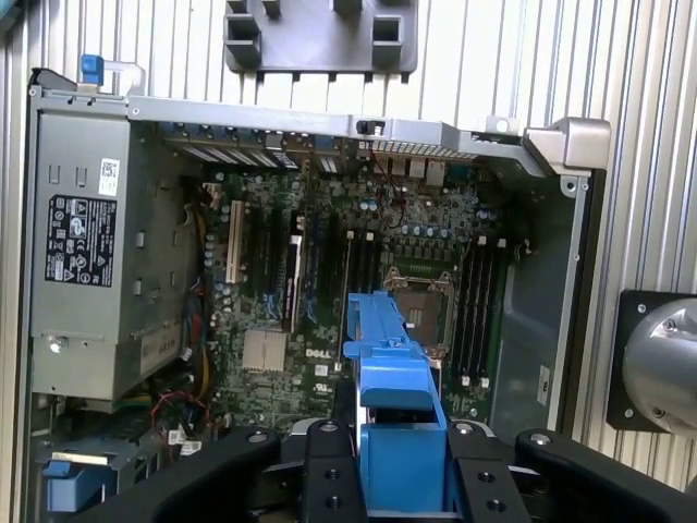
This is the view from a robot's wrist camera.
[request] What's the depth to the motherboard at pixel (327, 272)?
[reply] Depth: 462 mm.
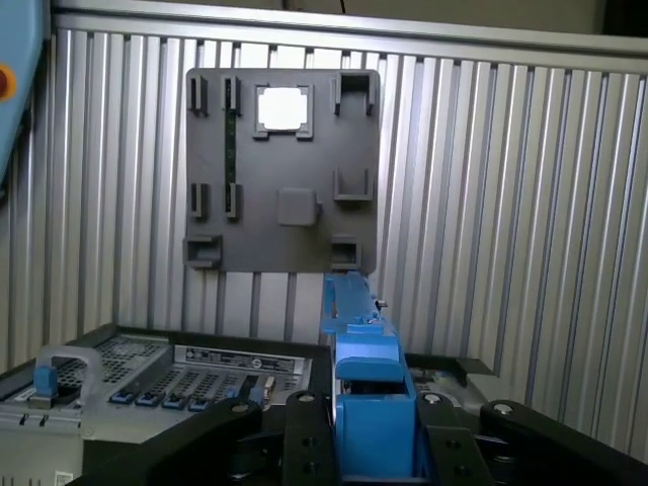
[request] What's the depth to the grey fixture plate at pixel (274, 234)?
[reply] Depth: 432 mm.
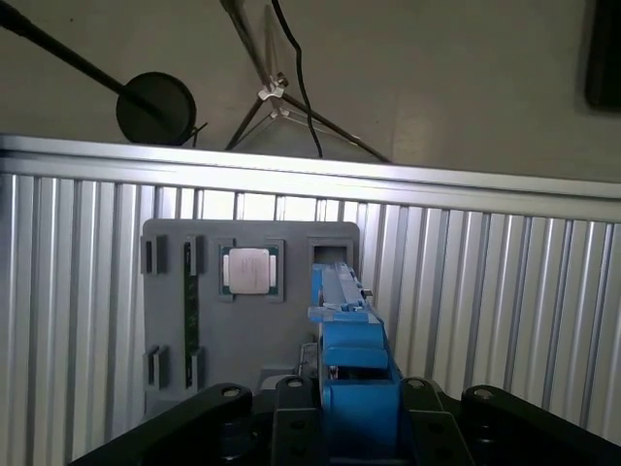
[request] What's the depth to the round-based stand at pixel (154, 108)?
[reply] Depth: 1097 mm.
